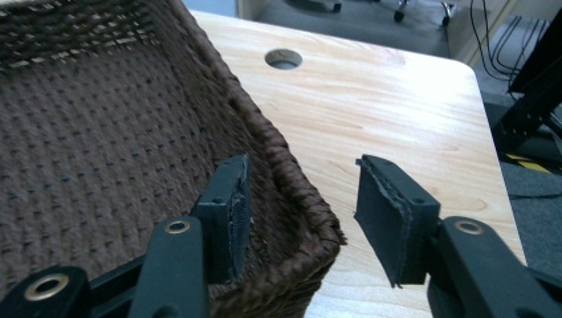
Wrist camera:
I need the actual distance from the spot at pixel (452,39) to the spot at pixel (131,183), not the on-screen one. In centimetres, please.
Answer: 182
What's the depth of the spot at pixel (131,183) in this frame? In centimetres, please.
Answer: 24
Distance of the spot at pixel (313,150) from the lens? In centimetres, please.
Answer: 28
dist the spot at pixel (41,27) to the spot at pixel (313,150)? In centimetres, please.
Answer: 30
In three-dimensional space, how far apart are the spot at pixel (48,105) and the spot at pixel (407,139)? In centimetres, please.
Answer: 36
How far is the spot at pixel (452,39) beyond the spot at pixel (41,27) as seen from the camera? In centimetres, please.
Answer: 126
